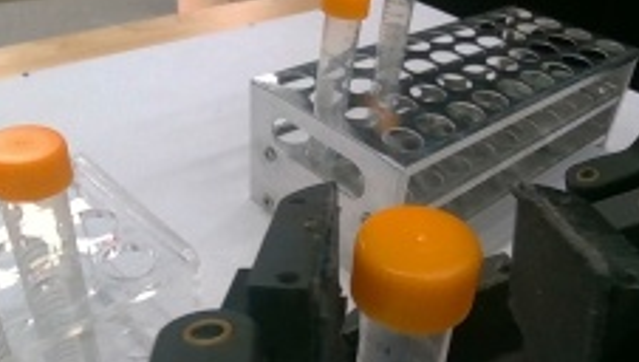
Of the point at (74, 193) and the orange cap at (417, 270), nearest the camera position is the orange cap at (417, 270).
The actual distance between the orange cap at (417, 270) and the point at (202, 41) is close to 47.4cm.
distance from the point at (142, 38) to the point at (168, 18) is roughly 5.4cm
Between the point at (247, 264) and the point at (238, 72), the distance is 22.2cm.
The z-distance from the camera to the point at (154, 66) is 48.6cm.
